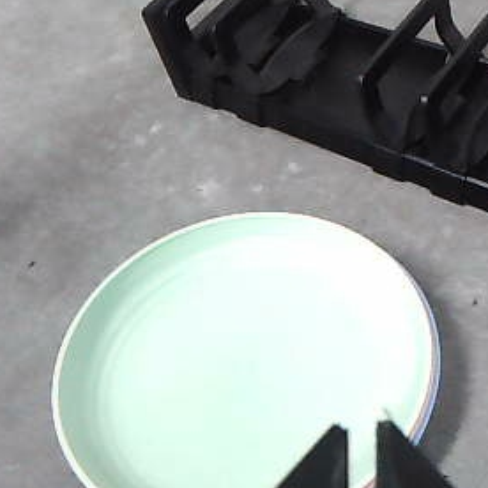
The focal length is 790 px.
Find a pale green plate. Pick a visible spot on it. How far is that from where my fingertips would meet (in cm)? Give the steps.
Where the fingertips would meet: pixel (365, 450), depth ≈ 12.3 cm
Pale green plate: pixel (257, 331), depth ≈ 47.3 cm
Ahead = object depth − fingertip depth = 47.3 − 12.3 = 35.0 cm
Right of the fingertips ≈ -6.1 cm
Down from the fingertips ≈ 1.3 cm
Straight-line distance = √(ahead² + right² + down²) = √(35.0² + (-6.1)² + 1.3²) = 35.6 cm
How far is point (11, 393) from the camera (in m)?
0.48
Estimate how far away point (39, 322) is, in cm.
51.4
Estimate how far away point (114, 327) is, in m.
0.47
